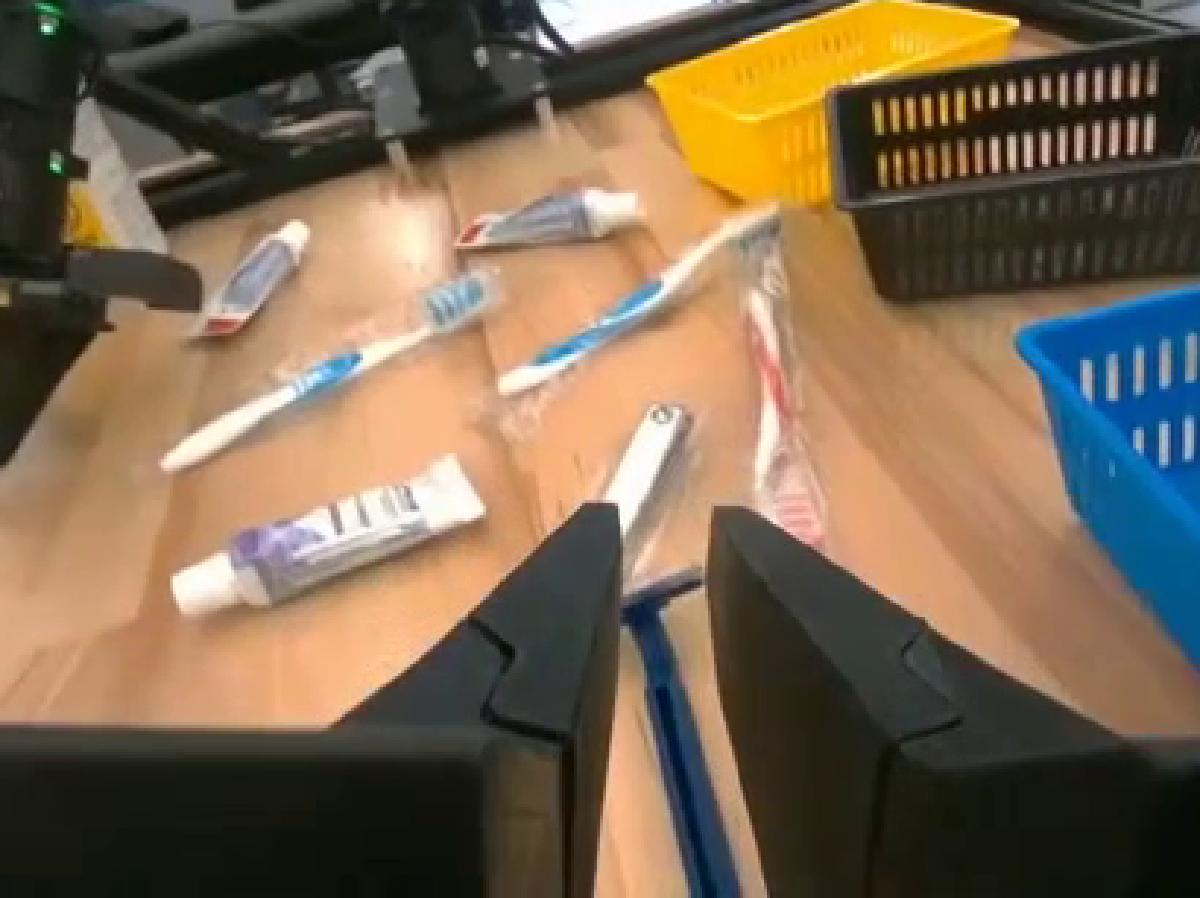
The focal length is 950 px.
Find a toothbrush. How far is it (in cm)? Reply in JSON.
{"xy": [458, 299], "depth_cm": 43.4}
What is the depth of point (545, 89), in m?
0.663
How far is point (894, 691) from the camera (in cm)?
6.4
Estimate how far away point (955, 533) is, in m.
0.271
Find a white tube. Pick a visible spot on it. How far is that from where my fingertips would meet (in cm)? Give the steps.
Where the fingertips would meet: pixel (681, 539), depth ≈ 10.9 cm
White tube: pixel (282, 557), depth ≈ 30.1 cm
Forward = object depth - fingertip depth = 30.1 - 10.9 = 19.2 cm
Right of the fingertips ≈ -10.8 cm
Down from the fingertips ≈ 3.8 cm
Distance = √(forward² + right² + down²) = √(19.2² + (-10.8)² + 3.8²) = 22.4 cm
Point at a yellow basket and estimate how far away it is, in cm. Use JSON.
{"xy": [750, 74], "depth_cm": 53.4}
